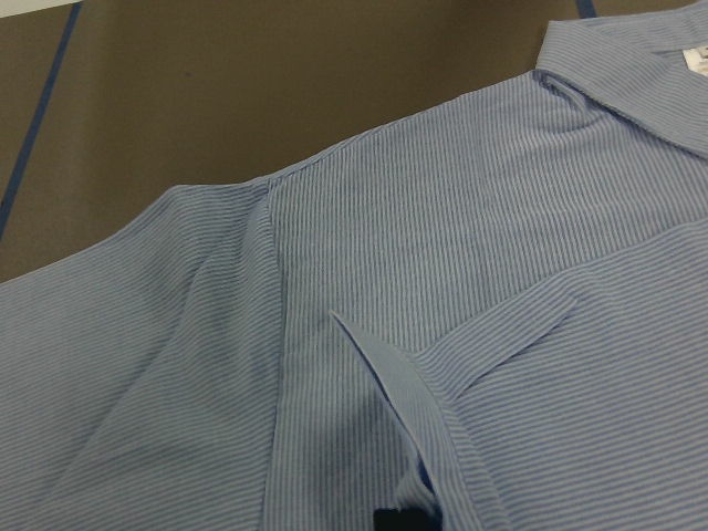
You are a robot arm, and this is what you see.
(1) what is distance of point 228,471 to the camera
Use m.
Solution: Roughly 0.236 m.
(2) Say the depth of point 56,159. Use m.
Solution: Roughly 0.359 m.
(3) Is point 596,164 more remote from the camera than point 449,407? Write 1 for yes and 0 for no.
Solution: 1
